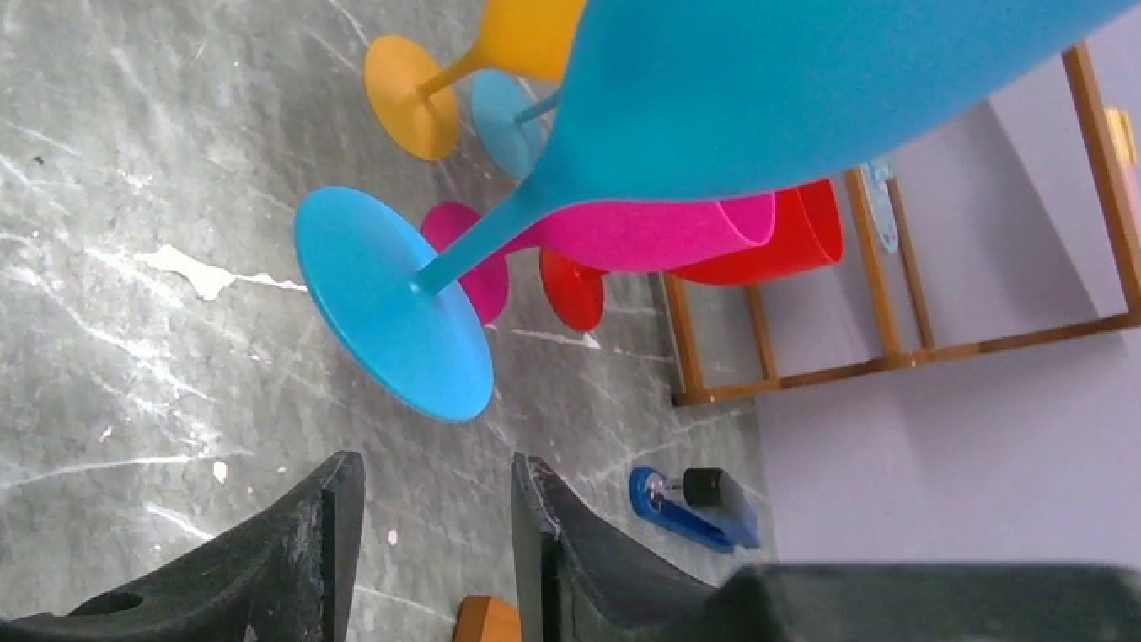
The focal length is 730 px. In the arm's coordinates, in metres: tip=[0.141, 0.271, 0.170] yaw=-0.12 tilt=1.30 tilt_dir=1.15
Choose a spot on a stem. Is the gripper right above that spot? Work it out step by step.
Stem: pixel (523, 206)
Where the gripper would land: (106, 524)
Error right in the picture ≈ 0.023 m
Error up in the picture ≈ 0.067 m
Picture right, in the arm's axes = (cos(yaw), sin(yaw)) = (cos(-0.12), sin(-0.12)) = (0.993, -0.120)
Picture up, in the arm's axes = (-sin(yaw), cos(yaw)) = (0.120, 0.993)
Move = error right × picture right + error up × picture up = 0.023 × (0.993, -0.120) + 0.067 × (0.120, 0.993) = (0.031, 0.064) m
New position = tip + move = (0.141, 0.271) + (0.031, 0.064) = (0.172, 0.335) m
Distance to move = √(0.031² + 0.064²) = 0.071 m
Lined up (within 0.02 m)? 0.071 ≥ 0.02, so no
